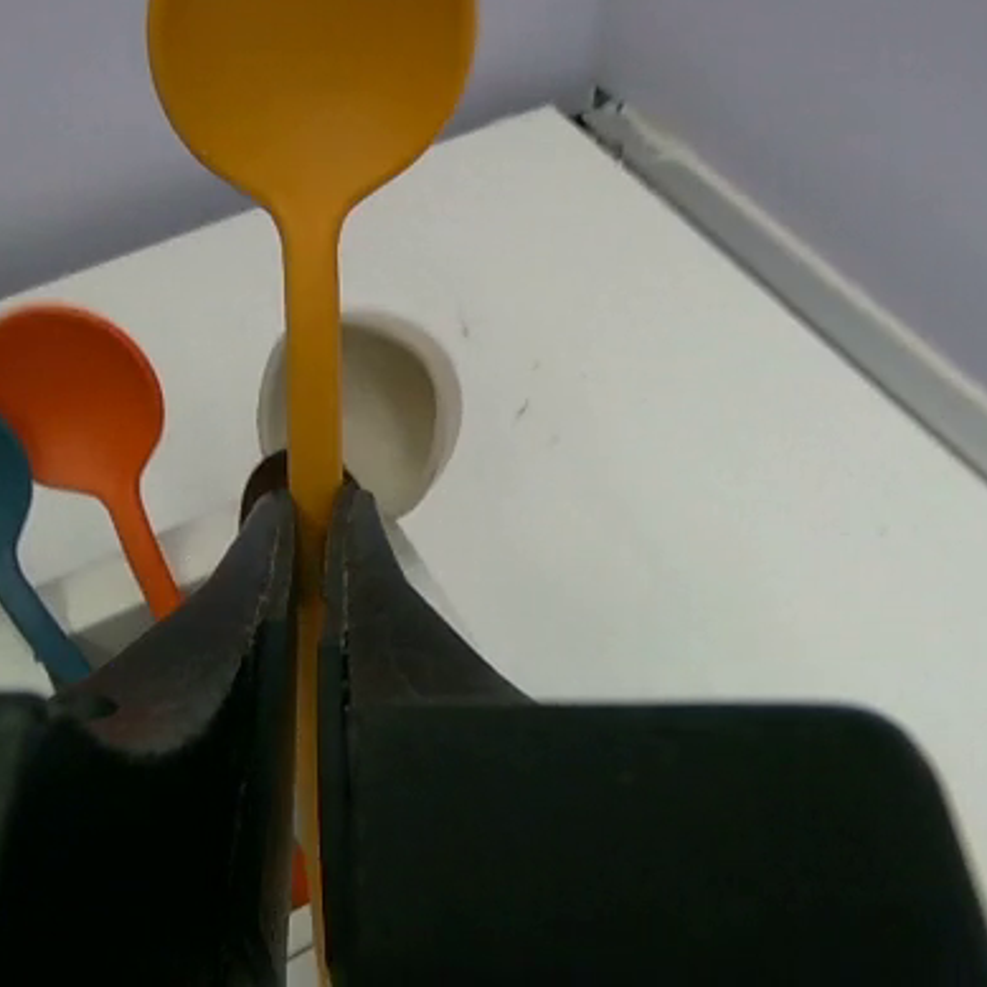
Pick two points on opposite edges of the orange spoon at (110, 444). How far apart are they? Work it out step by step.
Real size ~ 3.0 cm
Opposite edges: (57, 486), (163, 403)
Size in pixels = sqrt((163 - 57)**2 + (486 - 403)**2) = 135 px
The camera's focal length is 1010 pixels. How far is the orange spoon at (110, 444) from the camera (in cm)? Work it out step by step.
Depth = focal length * real size / size in pixels = 1010 * 3.0 / 135 = 22.4 cm
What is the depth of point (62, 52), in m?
0.45
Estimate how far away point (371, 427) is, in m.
0.23
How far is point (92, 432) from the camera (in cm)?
22.2
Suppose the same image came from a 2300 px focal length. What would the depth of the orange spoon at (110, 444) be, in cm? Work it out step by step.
Depth = focal length * real size / size in pixels = 2300 * 3.0 / 135 = 51.1 cm
